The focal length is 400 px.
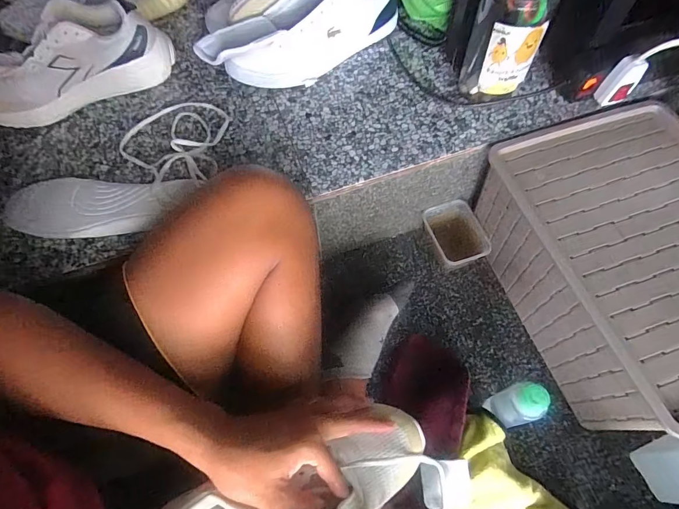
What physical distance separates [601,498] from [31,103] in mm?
943

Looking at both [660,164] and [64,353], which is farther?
[660,164]

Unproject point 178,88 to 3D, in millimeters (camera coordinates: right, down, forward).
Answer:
(-251, -259, 630)

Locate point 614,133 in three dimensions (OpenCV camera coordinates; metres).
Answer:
(0.389, -0.172, 0.574)

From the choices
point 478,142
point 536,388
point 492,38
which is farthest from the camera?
point 478,142

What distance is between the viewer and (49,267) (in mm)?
495

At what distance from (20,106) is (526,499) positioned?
33.42 inches

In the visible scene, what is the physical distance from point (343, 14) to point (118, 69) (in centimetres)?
34.1

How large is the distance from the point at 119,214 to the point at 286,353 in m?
0.277

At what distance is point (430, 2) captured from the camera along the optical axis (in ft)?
2.012

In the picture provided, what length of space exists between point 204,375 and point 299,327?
0.111 m

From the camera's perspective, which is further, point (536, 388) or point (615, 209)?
point (615, 209)

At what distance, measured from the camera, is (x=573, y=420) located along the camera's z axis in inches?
22.29

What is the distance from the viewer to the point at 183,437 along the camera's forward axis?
344 millimetres

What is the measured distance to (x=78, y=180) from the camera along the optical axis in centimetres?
54.1

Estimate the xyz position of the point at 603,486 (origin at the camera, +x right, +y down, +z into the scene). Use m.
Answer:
(0.344, 0.303, 0.529)

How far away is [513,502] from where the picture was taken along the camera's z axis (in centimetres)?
48.9

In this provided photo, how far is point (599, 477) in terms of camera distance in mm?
533

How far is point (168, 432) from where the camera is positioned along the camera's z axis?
1.139ft

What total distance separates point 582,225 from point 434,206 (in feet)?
0.712

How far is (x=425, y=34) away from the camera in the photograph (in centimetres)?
67.6

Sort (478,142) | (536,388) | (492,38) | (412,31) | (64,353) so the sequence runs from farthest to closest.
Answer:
(412,31)
(478,142)
(492,38)
(536,388)
(64,353)

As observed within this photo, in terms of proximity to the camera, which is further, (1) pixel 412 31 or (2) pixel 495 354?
(1) pixel 412 31
